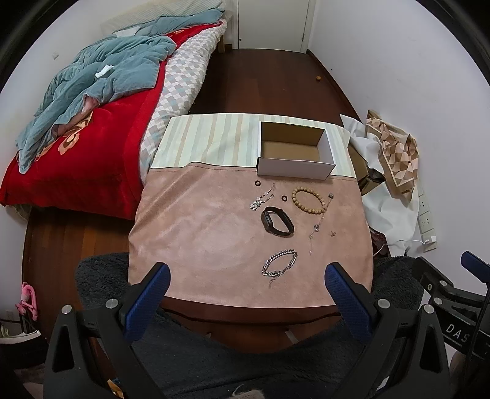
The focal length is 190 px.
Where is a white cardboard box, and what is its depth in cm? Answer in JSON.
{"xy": [290, 150], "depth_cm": 49.0}
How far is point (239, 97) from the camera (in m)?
1.25
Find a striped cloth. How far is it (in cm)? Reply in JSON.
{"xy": [213, 139], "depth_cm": 50.2}
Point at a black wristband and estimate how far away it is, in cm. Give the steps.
Pixel: (266, 218)
Endpoints: (260, 217), (293, 225)
Span in the image = √((293 - 260)² + (225 - 217)²) = 34 px
Physical span ≈ 7.5 cm
Depth = focal length · physical span / span in the image = 190 · 7.5 / 34 = 41.9 cm
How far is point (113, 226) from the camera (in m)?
0.85
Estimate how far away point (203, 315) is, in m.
0.34
